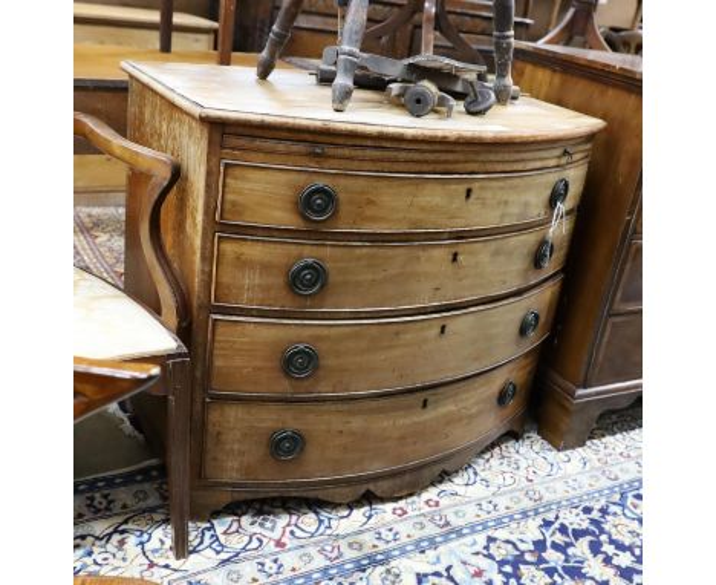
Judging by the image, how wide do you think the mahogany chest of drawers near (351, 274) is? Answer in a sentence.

The estimated width of the mahogany chest of drawers near (351, 274) is 0.89 metres.

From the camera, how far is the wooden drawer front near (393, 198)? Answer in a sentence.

The camera is separated from the wooden drawer front near (393, 198) by 2.00 metres.

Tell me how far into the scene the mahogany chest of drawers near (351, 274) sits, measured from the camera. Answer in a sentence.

From where the picture was taken, the mahogany chest of drawers near (351, 274) is about 2.04 metres away.

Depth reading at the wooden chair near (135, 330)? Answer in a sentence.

From the lens, the wooden chair near (135, 330) is about 1.97 metres away.

